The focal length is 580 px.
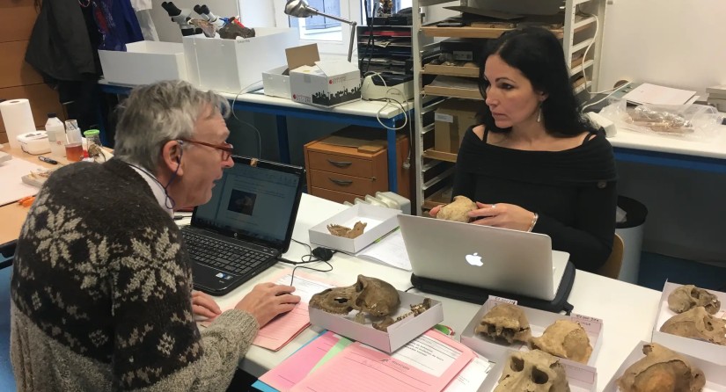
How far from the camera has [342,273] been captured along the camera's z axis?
150 cm

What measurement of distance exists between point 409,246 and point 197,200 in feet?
1.57

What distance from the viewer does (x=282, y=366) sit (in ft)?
3.73

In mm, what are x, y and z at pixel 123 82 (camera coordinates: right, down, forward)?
(-1567, -746, 3826)

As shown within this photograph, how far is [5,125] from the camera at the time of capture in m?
2.65

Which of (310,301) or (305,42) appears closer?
(310,301)

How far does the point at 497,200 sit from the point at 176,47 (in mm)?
2927

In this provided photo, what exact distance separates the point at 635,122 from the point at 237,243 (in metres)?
1.73

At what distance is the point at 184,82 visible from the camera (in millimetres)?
1186

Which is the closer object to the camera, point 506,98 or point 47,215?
point 47,215

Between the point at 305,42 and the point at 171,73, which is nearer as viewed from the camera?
the point at 171,73

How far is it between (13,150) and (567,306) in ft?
8.07

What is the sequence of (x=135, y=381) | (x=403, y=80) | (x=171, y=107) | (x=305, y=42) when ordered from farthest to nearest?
(x=305, y=42) > (x=403, y=80) > (x=171, y=107) > (x=135, y=381)

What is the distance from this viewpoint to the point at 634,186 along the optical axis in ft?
10.0

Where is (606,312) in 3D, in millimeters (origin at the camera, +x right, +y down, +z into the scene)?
(527, 252, 1264)

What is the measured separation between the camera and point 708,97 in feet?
8.41

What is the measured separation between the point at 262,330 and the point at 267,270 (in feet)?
0.95

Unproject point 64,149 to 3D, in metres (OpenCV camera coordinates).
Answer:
(-1.28, -0.20, 2.51)

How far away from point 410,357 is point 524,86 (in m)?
0.88

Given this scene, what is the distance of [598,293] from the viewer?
1341mm

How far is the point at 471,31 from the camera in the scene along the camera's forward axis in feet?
8.31

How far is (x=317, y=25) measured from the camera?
426 cm

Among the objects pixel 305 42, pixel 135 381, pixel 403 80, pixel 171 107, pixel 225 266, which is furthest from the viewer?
pixel 305 42
